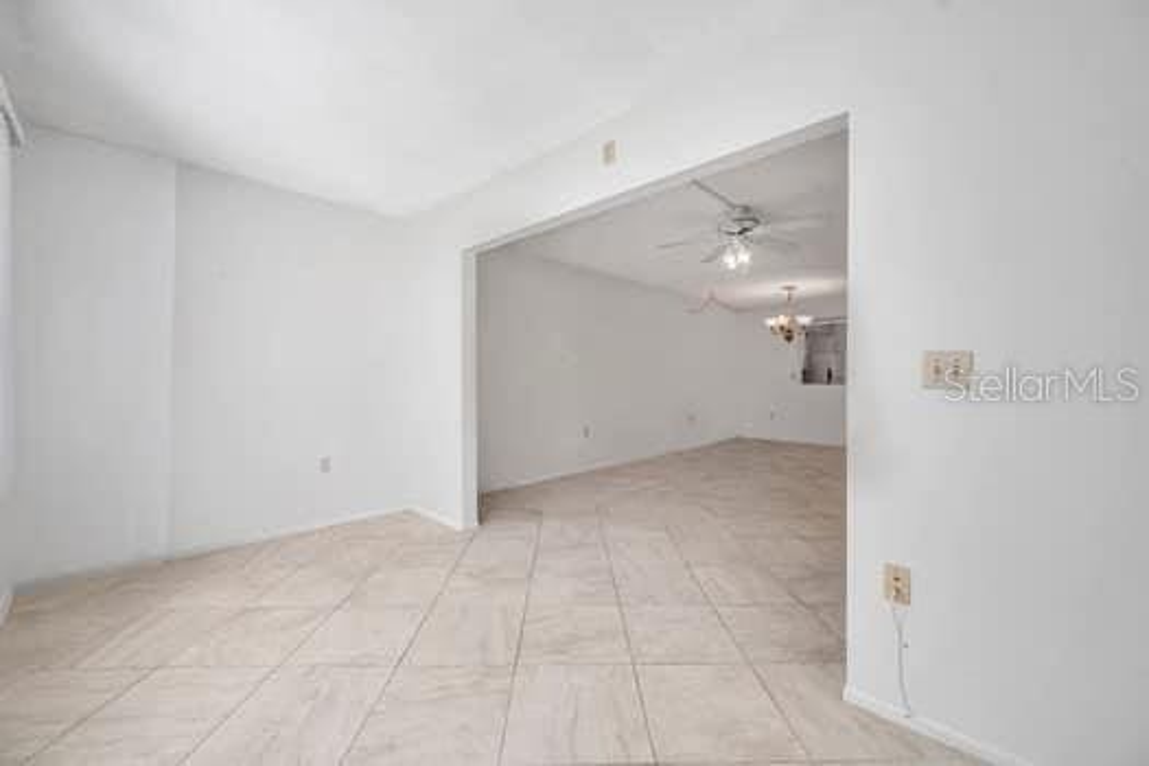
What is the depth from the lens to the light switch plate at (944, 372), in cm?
132.3
